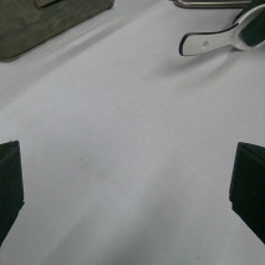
Q: Which of the spoon at [214, 41] and the spot at [106, 169] is the camera farther from?
A: The spoon at [214, 41]
Q: Which object, the spot at [234, 253] or the spot at [218, 168], has more distance to the camera?
A: The spot at [218, 168]
Q: Of the two, the spot at [55, 33] and the spot at [112, 198], which one is farther back?
A: The spot at [55, 33]
Q: Camera distance of the spot at [212, 29]?
A: 11.9 inches
